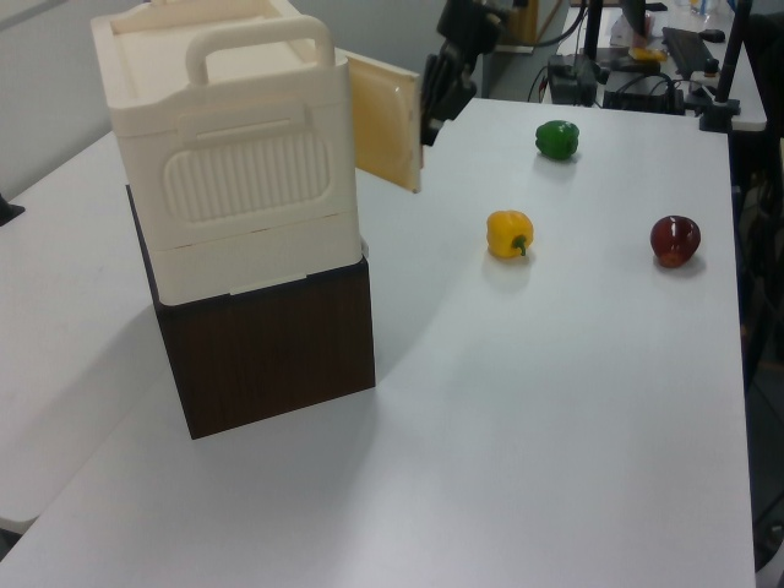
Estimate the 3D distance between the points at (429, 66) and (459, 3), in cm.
11.5
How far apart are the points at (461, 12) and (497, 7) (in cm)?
4.3
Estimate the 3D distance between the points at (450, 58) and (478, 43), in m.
0.041
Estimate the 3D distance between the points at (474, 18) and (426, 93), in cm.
12.5
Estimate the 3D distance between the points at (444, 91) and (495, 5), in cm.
11.3
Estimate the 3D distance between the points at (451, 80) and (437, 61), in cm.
3.9
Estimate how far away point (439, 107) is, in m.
0.900
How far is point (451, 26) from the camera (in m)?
0.868
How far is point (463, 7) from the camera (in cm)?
85.6
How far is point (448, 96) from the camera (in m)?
0.879
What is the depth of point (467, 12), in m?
0.856
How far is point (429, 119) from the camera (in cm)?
93.1
